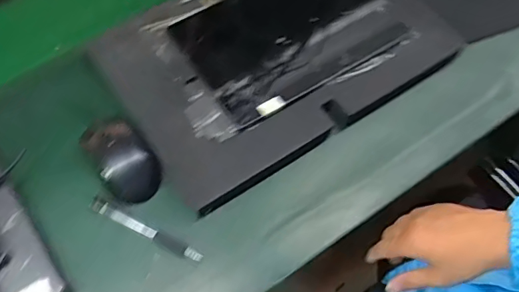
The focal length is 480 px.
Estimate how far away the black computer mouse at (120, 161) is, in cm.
53.7
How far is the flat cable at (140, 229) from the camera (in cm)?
51.7
